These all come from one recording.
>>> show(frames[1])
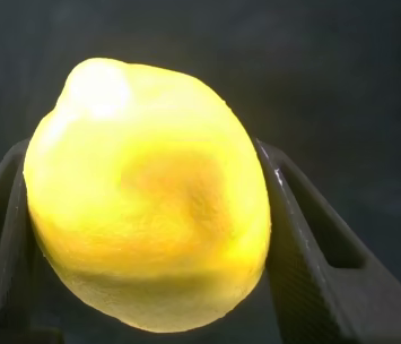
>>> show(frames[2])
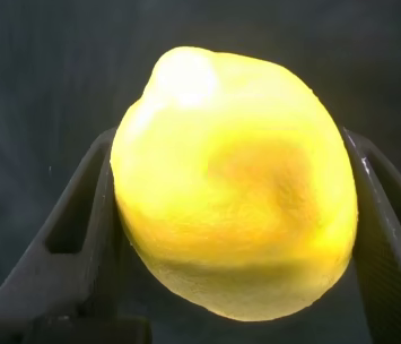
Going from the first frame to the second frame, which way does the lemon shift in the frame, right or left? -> Right.
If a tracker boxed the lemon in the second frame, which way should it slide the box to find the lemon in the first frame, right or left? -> Left.
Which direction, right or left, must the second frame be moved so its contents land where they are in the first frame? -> Left.
